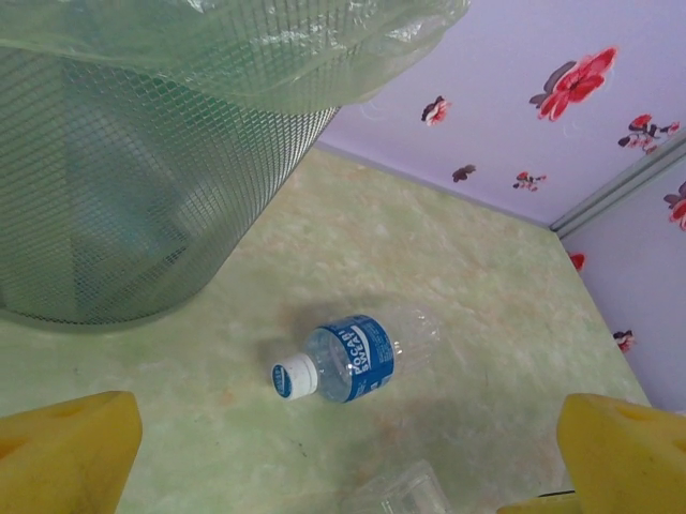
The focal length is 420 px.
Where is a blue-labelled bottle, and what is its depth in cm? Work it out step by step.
Location: (354, 353)
Endpoints: (344, 319), (368, 392)
Size in the image = √((368 - 344)² + (392 - 319)²) = 77 px
True size ≈ 5.9 cm
Depth = focal length · true size / size in the image = 420 · 5.9 / 77 = 32.2 cm
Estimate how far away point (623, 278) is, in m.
0.772
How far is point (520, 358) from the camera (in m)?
0.531
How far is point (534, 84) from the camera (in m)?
0.580
